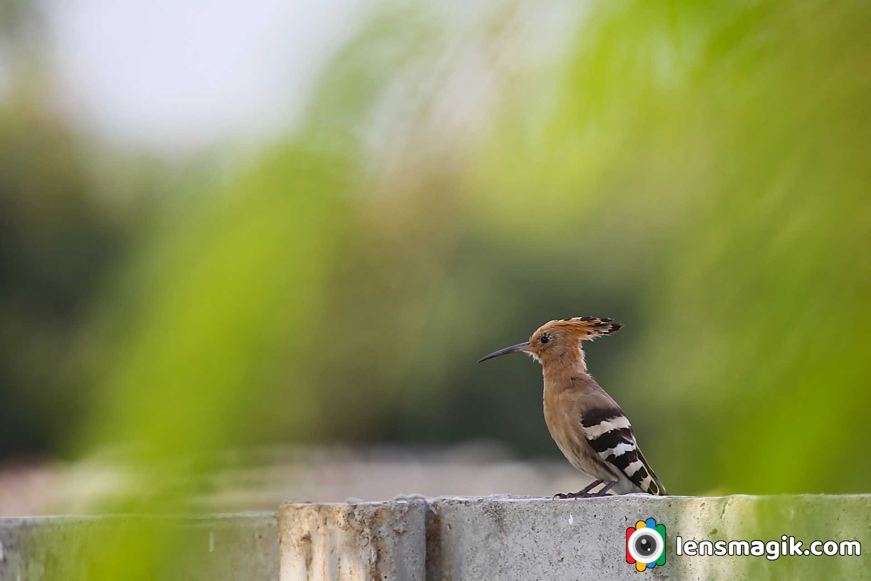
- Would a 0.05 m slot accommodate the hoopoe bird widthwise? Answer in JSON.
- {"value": false}
